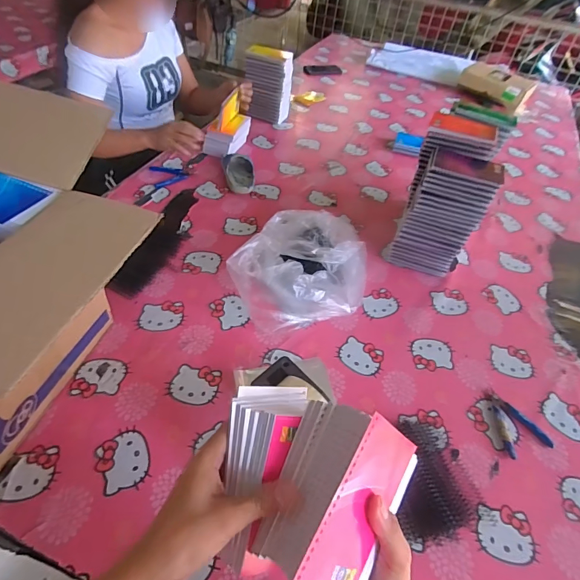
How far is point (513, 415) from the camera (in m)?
0.660
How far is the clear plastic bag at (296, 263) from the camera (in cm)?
82.8
